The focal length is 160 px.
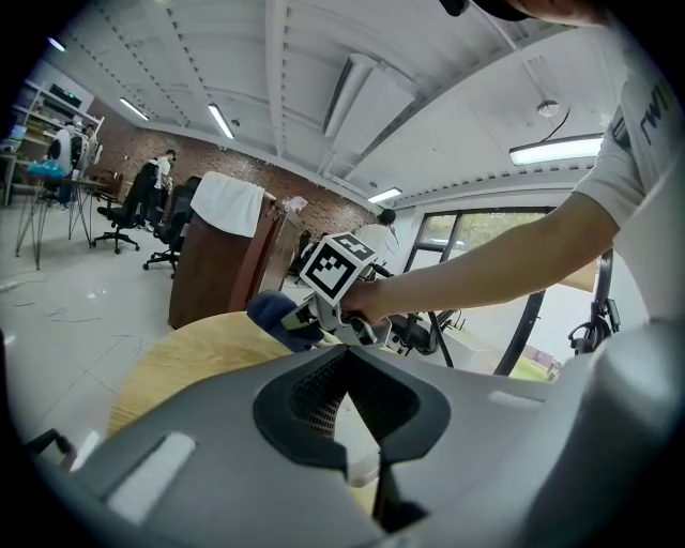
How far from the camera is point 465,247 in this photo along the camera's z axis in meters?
2.450

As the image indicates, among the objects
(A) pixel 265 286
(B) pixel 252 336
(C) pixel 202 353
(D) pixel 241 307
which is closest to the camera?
(C) pixel 202 353

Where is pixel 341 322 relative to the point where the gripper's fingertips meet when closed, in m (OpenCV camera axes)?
(-0.011, 0.020, 0.102)

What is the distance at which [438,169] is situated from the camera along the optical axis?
88.57 inches

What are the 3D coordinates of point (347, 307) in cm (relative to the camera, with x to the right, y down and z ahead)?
(0.5, 5.4, 21.9)

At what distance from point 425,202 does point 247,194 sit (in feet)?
11.657

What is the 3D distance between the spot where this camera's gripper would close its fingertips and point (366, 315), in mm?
110

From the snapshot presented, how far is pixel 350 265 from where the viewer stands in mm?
185

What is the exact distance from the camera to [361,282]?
0.225 meters

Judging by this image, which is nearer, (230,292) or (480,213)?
(230,292)

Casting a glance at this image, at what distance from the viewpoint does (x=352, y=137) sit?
1.963 m

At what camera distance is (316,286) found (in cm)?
20.1

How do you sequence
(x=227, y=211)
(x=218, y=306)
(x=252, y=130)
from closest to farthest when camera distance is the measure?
(x=227, y=211) < (x=218, y=306) < (x=252, y=130)

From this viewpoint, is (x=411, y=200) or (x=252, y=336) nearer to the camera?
(x=252, y=336)

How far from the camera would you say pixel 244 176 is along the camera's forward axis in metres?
3.355

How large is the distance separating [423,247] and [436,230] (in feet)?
1.530

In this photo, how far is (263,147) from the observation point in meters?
3.270

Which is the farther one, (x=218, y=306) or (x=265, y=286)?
(x=265, y=286)

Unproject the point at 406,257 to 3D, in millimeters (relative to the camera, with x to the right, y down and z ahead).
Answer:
(1404, -256, 3501)

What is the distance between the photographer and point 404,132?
1779 mm

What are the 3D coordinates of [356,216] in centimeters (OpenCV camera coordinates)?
(35.9, -144.6, 434.4)

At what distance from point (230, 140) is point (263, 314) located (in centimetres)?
521.3

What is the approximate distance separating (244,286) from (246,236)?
34.3cm

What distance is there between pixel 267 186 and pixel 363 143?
8.877 feet

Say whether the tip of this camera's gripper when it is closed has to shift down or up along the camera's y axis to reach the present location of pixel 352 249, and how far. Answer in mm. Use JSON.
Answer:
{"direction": "up", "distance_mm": 77}

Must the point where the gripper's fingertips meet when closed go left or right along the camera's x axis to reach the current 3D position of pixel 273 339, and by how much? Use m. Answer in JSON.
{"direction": "left", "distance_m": 0.157}

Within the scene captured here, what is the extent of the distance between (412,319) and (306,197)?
3.810 meters
